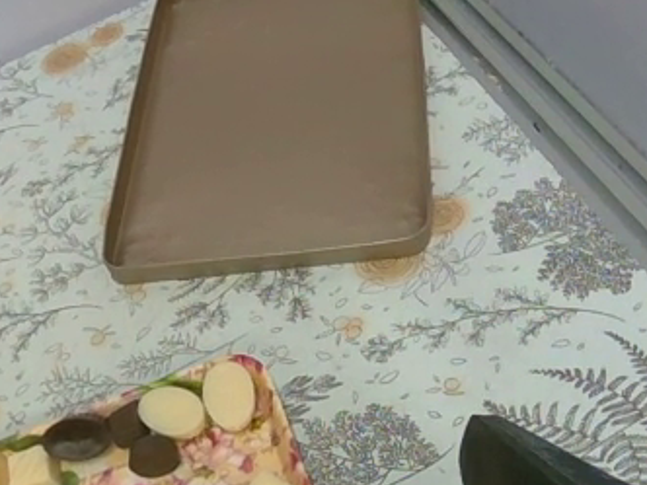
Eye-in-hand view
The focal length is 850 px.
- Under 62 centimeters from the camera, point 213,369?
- Yes.
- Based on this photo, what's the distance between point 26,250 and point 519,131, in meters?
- Approx. 0.328 meters.
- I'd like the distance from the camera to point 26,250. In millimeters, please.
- Approx. 557 millimeters.
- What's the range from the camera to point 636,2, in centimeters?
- Approx. 51.8 centimeters.
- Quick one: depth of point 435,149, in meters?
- Approx. 0.546 meters.
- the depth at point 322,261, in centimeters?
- Approx. 49.9 centimeters.
